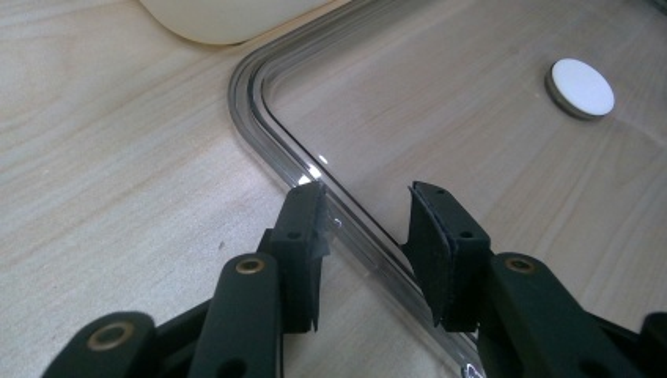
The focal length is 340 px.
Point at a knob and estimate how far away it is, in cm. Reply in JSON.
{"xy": [582, 87], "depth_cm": 17.2}
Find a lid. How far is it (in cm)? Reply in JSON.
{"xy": [441, 101], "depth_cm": 15.2}
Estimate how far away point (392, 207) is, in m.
0.125
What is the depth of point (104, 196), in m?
0.103
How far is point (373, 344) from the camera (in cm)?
10.4
